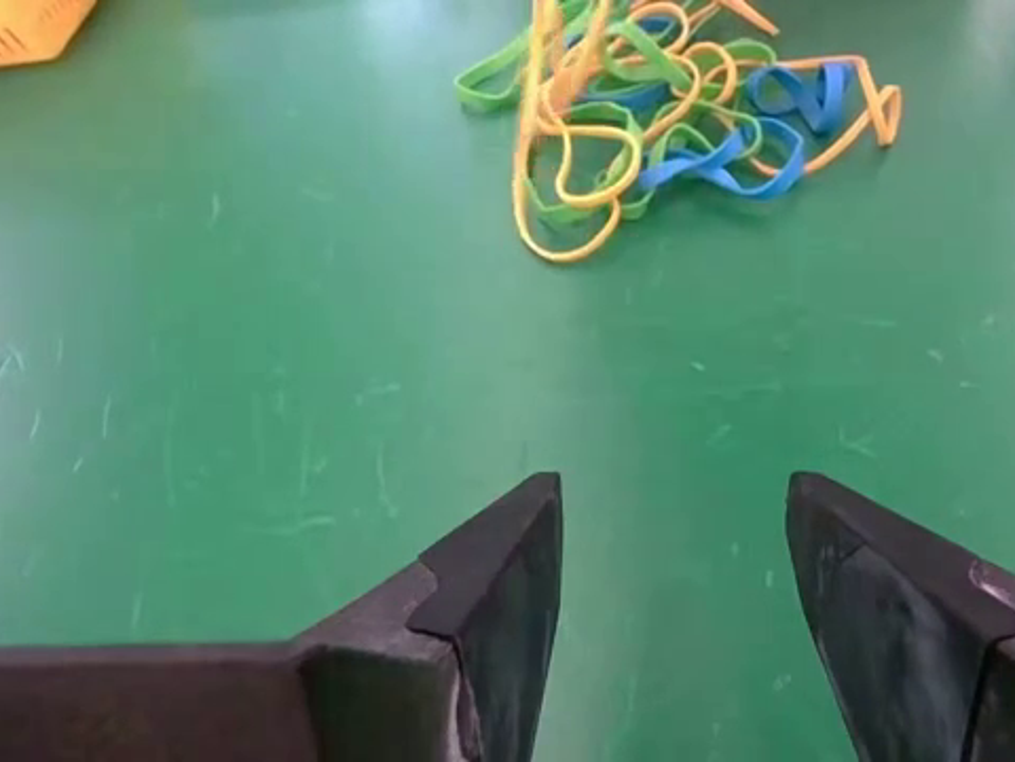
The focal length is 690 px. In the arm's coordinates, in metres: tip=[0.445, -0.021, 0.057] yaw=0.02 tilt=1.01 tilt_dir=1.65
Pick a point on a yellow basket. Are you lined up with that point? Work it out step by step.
Yellow basket: at (5, 43)
Spot straight below the gripper: (680, 628)
Error right in the picture ~ -0.304 m
Error up in the picture ~ 0.274 m
Picture right, in the arm's axes = (cos(yaw), sin(yaw)) = (cos(0.02), sin(0.02)) = (1.000, 0.020)
Picture up, in the arm's axes = (-sin(yaw), cos(yaw)) = (-0.020, 1.000)
Move = error right * picture right + error up * picture up = -0.304 * (1.000, 0.020) + 0.274 * (-0.020, 1.000) = (-0.309, 0.268) m
New position = tip + move = (0.445, -0.021) + (-0.309, 0.268) = (0.136, 0.247) m
Distance to move = sqrt((-0.309)**2 + 0.268**2) = 0.409 m
Lined up (within 0.02 m)? 0.409 >= 0.02, so no
